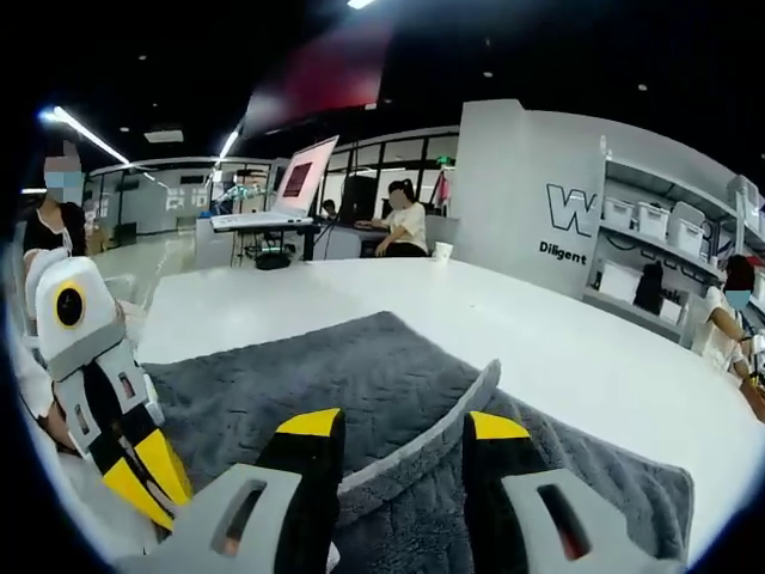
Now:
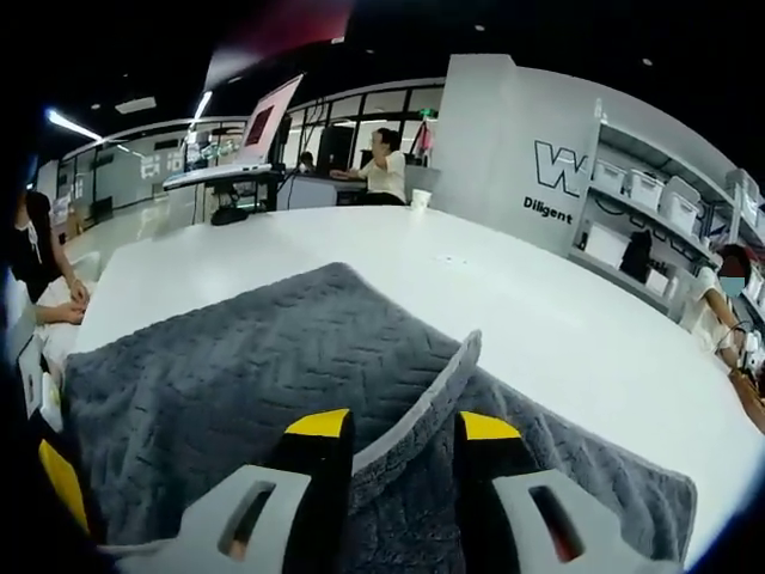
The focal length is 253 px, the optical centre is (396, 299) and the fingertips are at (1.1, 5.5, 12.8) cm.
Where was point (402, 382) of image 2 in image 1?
[445, 397]
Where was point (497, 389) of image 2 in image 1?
[514, 404]
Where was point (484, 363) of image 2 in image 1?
[504, 387]
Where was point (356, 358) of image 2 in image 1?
[411, 381]
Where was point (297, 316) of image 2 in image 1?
[361, 350]
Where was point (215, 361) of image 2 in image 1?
[301, 380]
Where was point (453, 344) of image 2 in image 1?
[479, 372]
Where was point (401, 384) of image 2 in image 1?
[444, 398]
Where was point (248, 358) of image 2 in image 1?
[326, 378]
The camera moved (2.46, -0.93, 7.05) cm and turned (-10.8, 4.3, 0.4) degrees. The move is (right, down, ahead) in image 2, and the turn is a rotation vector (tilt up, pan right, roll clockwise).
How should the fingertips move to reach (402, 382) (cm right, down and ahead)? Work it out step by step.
In image 1: (445, 397)
Lens distortion: too large to triangulate
Estimated depth ≈ 16.4 cm
Right of the camera ≈ 0.4 cm
Down from the camera ≈ 5.6 cm
Offset = (right, down, depth) - fingertips = (0.4, 5.6, 16.4) - (1.1, 5.5, 12.8) = (-0.7, 0.1, 3.6) cm
If I closed now, would that point be between the fingertips? no
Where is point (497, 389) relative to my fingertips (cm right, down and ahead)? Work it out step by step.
In image 1: (514, 404)
Lens distortion: too large to triangulate
Estimated depth ≈ 18.0 cm
Right of the camera ≈ 8.0 cm
Down from the camera ≈ 7.1 cm
Offset = (right, down, depth) - fingertips = (8.0, 7.1, 18.0) - (1.1, 5.5, 12.8) = (6.9, 1.6, 5.2) cm
If I closed now, would that point be between the fingertips? no
